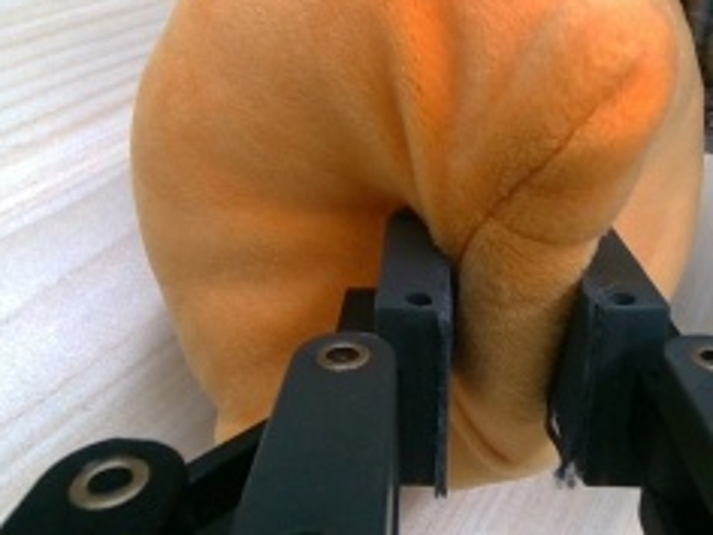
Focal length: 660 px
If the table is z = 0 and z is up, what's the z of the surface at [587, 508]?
approx. 0.000 m
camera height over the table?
approx. 0.150 m
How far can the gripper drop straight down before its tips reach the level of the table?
approx. 0.072 m
